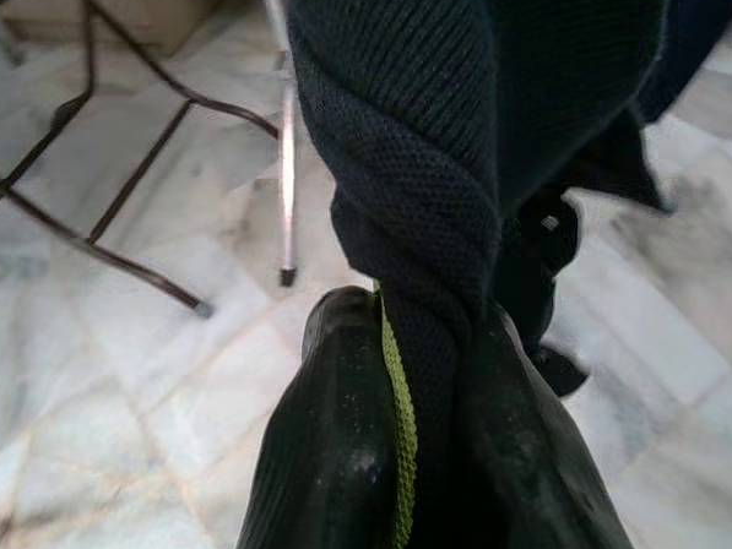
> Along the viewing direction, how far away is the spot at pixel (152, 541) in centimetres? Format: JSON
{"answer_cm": 68.9}
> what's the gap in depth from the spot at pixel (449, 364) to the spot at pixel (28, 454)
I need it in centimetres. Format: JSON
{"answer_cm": 71.8}
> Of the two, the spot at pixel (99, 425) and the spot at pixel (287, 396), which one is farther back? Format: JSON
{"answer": "spot at pixel (99, 425)"}
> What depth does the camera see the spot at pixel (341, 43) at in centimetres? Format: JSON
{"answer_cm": 6.3}
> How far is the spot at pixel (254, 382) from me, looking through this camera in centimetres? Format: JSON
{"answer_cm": 81.1}
